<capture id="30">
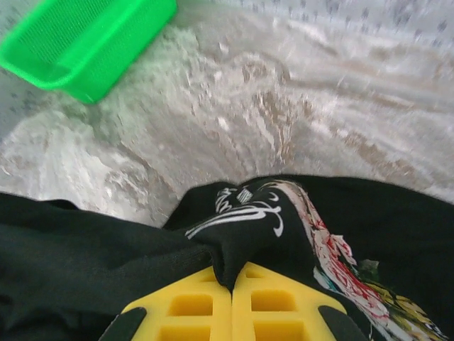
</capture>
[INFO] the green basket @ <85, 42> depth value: 671 mm
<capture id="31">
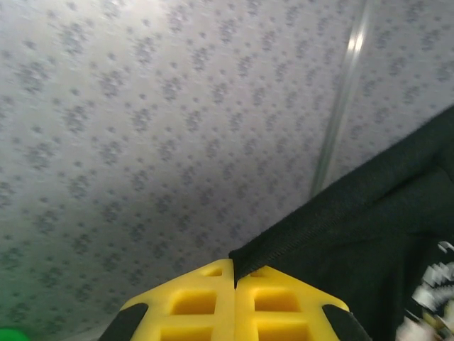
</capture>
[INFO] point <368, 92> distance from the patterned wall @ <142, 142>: 645 mm
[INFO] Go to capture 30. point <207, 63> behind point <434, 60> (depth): 115 mm
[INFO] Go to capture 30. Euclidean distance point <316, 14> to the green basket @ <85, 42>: 536 mm
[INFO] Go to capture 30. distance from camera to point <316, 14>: 519 mm
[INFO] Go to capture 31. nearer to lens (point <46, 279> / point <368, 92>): Point <46, 279>
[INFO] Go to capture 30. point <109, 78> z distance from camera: 546 mm
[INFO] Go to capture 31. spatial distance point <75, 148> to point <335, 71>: 717 mm
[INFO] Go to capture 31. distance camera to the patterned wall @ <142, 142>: 565 mm
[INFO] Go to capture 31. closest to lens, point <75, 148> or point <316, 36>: Point <75, 148>
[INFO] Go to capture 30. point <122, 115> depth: 531 mm
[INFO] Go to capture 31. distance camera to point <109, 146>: 531 mm
